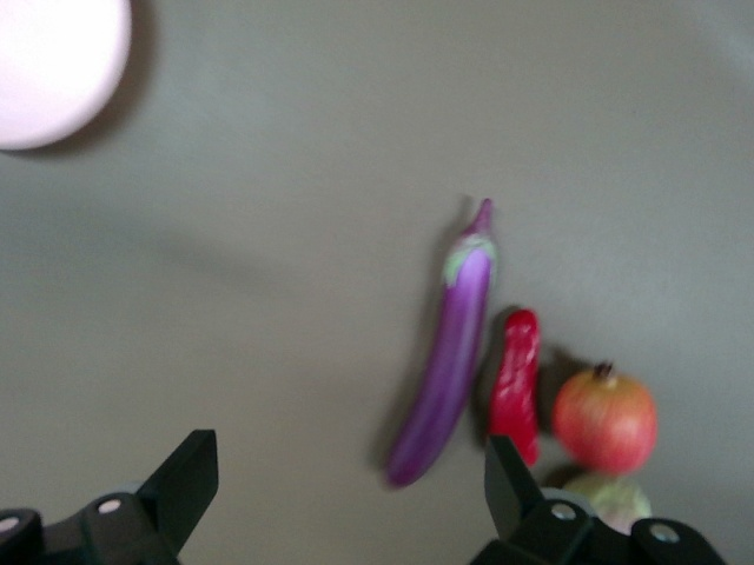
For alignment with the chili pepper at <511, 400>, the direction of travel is right.
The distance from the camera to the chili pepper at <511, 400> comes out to 36 cm.
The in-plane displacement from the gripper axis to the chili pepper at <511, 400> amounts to 11 cm right and 5 cm down.
